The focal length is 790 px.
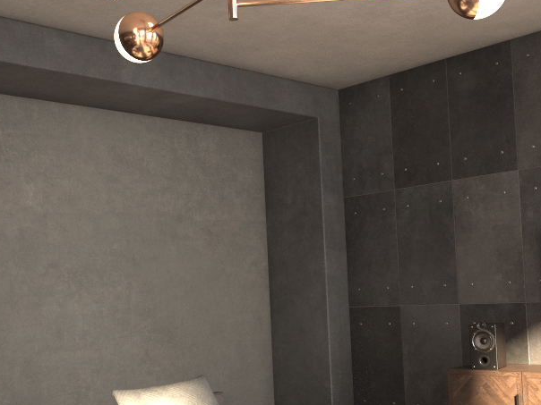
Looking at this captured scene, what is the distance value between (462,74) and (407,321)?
2.11m

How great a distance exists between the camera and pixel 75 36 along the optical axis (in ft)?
18.3

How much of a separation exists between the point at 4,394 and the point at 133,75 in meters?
2.53

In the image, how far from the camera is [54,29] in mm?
5479

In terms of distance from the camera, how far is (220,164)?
7.39 metres

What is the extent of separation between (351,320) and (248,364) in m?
1.05

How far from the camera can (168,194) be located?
22.7 ft

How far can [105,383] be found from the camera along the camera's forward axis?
6.24 meters

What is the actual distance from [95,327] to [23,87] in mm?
1936

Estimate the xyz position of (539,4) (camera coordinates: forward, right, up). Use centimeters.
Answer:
(557, 183, 134)

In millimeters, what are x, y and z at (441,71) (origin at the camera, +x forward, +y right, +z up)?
(6725, 1413, 1085)

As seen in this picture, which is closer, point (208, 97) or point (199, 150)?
point (208, 97)

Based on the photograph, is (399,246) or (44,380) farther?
(399,246)

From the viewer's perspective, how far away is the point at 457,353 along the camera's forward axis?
6444 mm

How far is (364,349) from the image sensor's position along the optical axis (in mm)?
7131

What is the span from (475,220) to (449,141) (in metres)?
0.70

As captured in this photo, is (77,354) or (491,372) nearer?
(491,372)

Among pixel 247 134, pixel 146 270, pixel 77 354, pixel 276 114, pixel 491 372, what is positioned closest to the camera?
pixel 491 372

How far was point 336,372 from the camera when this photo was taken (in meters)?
7.07

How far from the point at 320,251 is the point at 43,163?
8.42ft

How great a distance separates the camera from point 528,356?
601 cm

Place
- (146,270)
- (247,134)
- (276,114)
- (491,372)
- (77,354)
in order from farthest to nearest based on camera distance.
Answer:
(247,134)
(276,114)
(146,270)
(77,354)
(491,372)

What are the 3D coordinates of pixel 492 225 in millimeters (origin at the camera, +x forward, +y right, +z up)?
(6295, 1745, -188)
